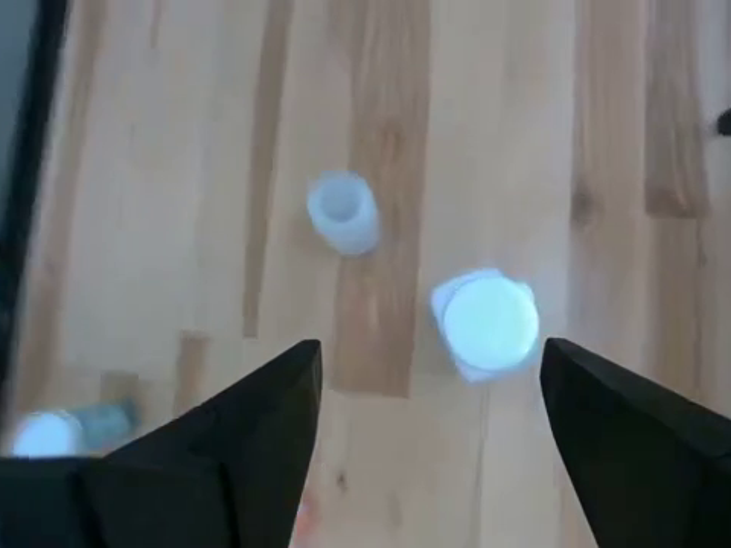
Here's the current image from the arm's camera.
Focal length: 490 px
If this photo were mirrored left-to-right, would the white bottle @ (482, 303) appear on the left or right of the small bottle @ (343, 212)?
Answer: left
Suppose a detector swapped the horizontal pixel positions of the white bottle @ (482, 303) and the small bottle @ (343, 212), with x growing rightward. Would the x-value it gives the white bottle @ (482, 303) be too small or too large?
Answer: too small
